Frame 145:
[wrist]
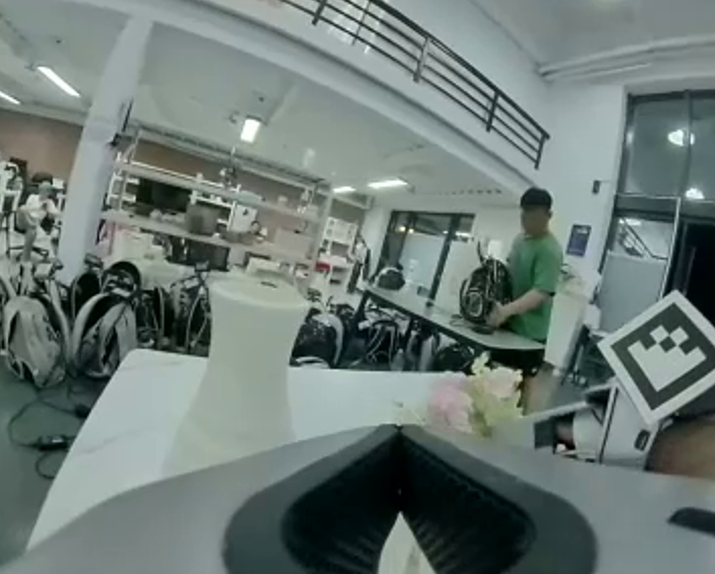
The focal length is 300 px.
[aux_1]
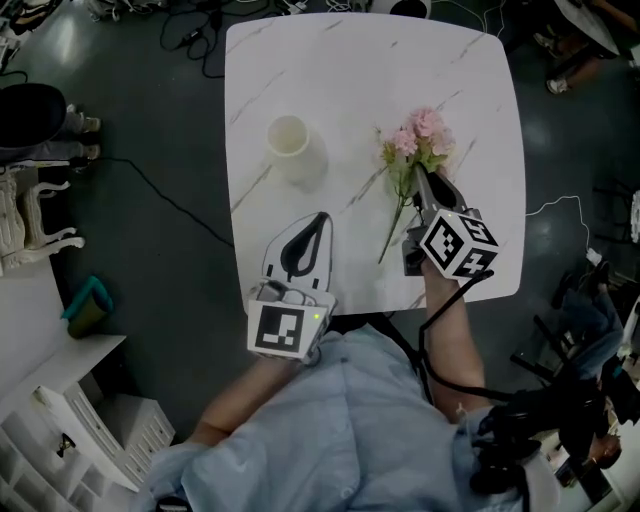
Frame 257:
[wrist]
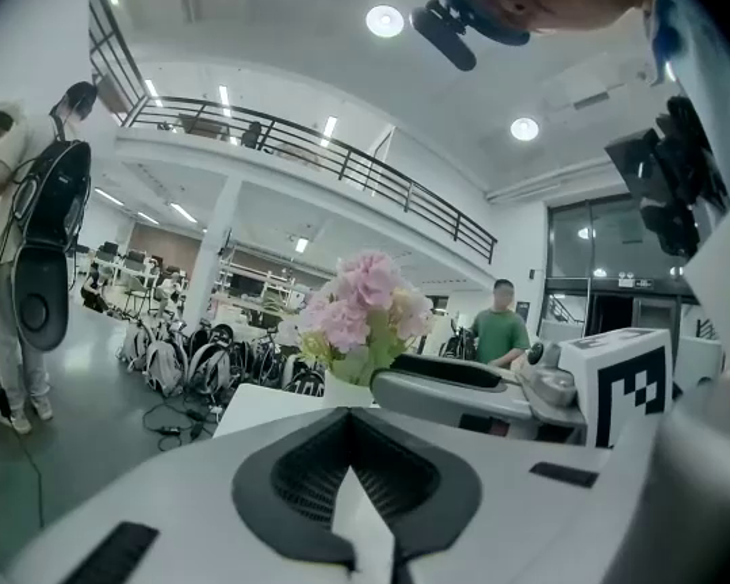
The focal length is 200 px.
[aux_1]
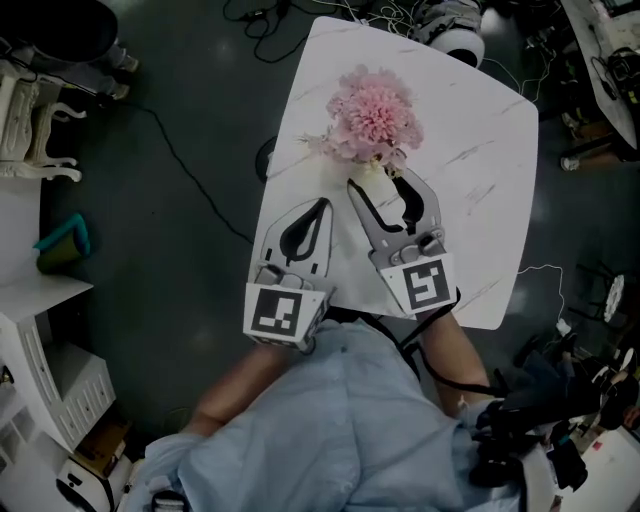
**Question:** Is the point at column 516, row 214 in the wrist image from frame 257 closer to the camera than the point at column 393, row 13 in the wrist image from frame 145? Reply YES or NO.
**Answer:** NO

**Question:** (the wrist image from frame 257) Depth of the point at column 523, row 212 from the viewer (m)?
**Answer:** 3.95 m

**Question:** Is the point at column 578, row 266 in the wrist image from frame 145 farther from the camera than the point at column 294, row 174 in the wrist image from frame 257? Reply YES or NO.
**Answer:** YES

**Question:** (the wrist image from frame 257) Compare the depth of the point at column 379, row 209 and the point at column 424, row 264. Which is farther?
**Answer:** the point at column 424, row 264

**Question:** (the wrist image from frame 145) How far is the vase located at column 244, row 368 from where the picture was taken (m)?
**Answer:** 0.17 m

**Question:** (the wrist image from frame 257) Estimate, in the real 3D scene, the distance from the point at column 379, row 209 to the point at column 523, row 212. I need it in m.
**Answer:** 3.55 m

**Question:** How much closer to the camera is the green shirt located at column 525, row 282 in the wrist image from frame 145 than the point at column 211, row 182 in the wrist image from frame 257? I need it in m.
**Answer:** 0.73 m

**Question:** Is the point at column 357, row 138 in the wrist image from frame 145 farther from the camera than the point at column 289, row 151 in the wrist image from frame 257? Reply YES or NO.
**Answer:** YES

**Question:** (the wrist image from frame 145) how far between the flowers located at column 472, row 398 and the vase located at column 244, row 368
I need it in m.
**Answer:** 0.21 m

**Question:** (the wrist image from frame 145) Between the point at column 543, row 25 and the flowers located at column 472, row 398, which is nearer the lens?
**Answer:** the flowers located at column 472, row 398

